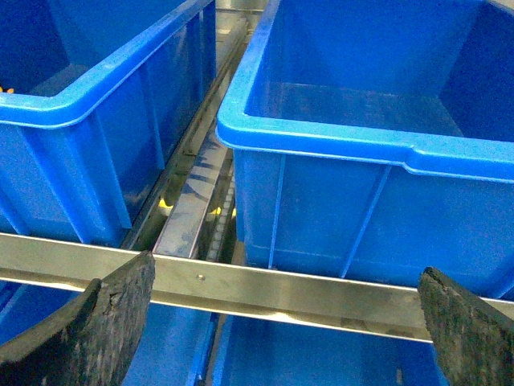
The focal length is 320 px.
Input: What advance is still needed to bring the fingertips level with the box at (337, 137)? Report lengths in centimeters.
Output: 9.5
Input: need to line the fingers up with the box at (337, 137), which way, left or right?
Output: right
